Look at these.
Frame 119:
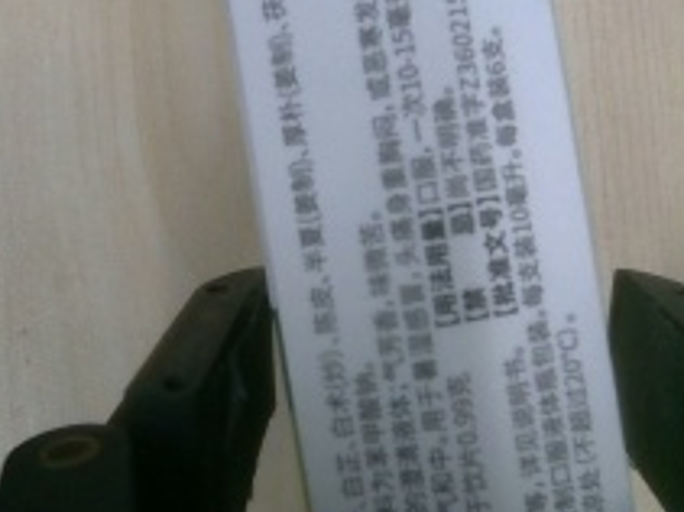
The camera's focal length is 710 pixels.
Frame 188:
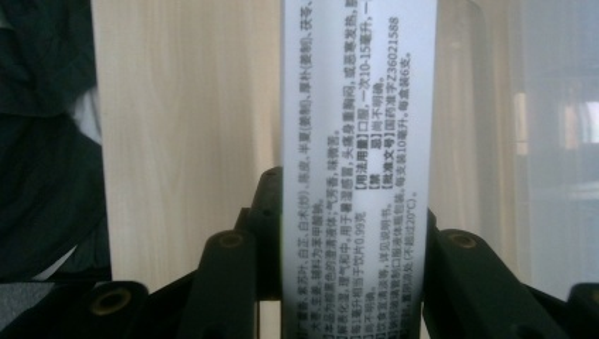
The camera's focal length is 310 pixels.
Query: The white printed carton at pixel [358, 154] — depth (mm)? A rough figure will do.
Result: 64 mm
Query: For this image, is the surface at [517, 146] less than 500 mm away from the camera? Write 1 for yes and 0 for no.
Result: 1
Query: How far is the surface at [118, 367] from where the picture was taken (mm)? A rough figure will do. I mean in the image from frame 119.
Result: 153 mm
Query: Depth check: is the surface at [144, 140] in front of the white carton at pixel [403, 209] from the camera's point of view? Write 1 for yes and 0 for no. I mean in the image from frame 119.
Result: 0
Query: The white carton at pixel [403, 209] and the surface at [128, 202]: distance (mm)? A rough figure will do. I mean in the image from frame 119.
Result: 85 mm
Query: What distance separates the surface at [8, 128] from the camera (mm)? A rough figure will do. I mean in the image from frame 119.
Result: 152 mm
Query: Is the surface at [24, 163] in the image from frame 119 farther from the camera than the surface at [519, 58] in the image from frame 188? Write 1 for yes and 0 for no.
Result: 0
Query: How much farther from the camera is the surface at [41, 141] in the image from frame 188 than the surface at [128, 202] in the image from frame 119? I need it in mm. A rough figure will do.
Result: 194 mm
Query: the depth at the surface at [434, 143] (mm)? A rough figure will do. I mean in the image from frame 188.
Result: 323 mm
